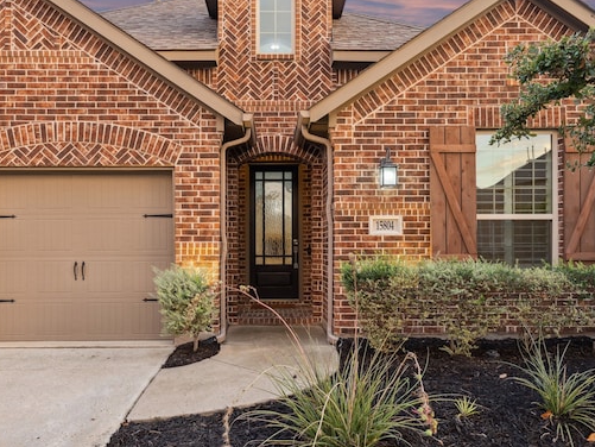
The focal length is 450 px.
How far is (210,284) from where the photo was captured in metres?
5.74

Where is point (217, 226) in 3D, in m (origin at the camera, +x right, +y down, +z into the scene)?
(-1.07, 0.04, 6.02)

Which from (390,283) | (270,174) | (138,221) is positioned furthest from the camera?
(270,174)

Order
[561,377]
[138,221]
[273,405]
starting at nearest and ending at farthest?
[273,405] → [561,377] → [138,221]

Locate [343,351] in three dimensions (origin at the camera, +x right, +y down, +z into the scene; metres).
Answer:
(0.56, 1.56, 5.56)

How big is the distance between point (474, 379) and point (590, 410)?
101 cm

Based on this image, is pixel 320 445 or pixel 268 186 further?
pixel 268 186

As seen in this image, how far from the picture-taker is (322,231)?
7134 mm

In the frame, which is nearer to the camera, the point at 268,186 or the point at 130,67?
the point at 130,67

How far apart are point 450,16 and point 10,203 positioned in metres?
6.35

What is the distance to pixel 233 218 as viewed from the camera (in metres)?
7.60

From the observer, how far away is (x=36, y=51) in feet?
19.2

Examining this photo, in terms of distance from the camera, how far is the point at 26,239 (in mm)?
6007

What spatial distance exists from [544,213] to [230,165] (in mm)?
4595

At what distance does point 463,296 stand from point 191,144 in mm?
3848

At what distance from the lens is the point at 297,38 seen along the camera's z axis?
25.4ft

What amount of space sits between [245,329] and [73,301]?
2487mm

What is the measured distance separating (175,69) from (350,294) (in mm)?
3592

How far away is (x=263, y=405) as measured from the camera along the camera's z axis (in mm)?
3675

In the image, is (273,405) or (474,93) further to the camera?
(474,93)

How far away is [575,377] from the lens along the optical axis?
383 centimetres

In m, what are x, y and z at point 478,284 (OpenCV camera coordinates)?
(2.01, 0.69, 5.20)

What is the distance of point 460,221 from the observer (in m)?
5.98
